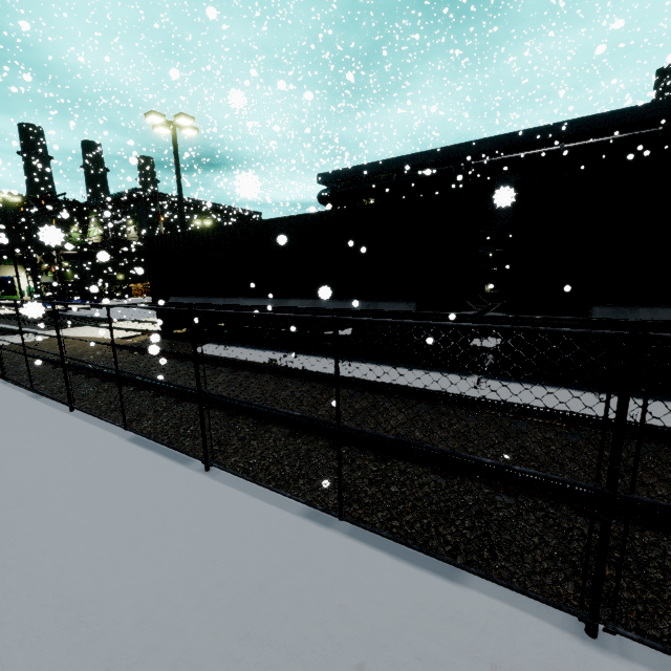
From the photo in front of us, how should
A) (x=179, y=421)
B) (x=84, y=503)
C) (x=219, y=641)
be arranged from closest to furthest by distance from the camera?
1. (x=219, y=641)
2. (x=84, y=503)
3. (x=179, y=421)

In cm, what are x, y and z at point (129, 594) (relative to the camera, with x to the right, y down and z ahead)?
(-168, 211, 273)

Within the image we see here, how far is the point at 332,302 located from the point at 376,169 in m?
20.0

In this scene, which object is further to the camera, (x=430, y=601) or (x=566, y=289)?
(x=566, y=289)

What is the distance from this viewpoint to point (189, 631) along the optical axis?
2.45 metres

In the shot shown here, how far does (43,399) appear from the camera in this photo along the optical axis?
7.39m

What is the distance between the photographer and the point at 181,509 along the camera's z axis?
3.75 meters

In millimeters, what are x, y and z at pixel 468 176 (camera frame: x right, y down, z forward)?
(8598, -10297, 21750)

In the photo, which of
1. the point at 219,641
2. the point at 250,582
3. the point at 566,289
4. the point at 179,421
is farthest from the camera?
the point at 179,421

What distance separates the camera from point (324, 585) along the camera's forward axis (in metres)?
2.78

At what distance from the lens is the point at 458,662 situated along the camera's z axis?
7.19 feet

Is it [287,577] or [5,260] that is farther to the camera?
[5,260]

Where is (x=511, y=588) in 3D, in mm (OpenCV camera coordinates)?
(1361, 1962, 2600)

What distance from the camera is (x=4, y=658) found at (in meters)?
2.35

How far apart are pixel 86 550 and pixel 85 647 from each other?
3.44 ft

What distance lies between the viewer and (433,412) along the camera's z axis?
580 cm

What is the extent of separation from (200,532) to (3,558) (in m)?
1.76

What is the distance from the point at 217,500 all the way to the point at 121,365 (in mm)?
7504

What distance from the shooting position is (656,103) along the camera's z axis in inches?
674

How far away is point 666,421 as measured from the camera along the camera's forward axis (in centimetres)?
534

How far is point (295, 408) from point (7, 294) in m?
42.8

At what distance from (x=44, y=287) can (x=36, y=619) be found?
58860mm

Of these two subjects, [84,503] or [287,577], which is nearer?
[287,577]
